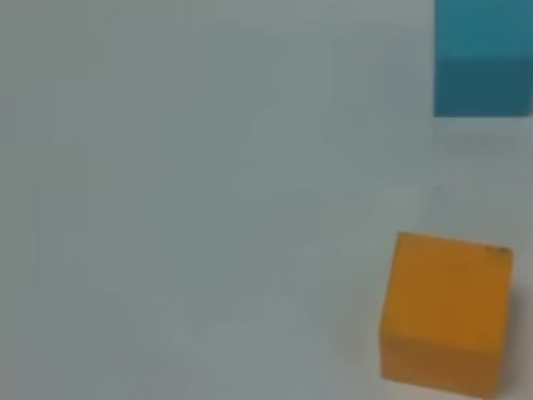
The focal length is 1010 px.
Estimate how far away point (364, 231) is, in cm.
41.5
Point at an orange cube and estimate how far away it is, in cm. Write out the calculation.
Position in the image: (446, 315)
Edge pixels: (434, 388), (455, 240)
Size in the image = √((455 - 434)² + (388 - 240)²) = 149 px
Actual size ≈ 5.4 cm
Depth = focal length · actual size / size in the image = 1010 · 5.4 / 149 = 36.6 cm
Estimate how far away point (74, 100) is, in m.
0.485
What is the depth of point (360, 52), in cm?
47.5
